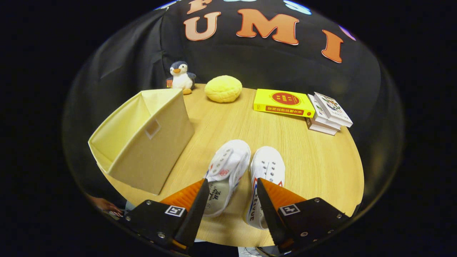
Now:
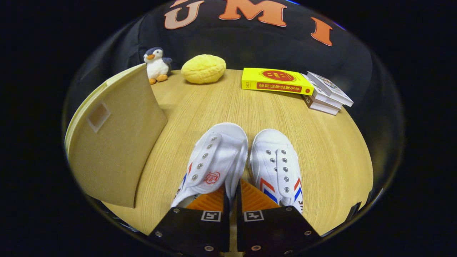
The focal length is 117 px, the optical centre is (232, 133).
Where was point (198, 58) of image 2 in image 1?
[219, 80]
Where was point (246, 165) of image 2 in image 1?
[247, 169]
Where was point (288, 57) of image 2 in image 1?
[298, 78]
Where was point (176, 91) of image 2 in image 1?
[199, 106]
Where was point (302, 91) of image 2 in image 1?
[304, 114]
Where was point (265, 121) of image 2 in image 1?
[267, 140]
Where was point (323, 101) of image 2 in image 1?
[322, 123]
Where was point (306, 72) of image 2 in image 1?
[313, 93]
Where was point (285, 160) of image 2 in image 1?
[273, 168]
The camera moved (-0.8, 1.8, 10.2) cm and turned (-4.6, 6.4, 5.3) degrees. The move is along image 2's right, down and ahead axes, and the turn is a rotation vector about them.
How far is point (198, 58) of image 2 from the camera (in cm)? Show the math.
Same point in image 1: (219, 80)
Lens distortion: too large to triangulate
Depth ≈ 31.7 cm
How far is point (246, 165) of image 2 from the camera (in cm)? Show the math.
Same point in image 1: (247, 169)
Lens distortion: too large to triangulate
Depth ≈ 19.8 cm
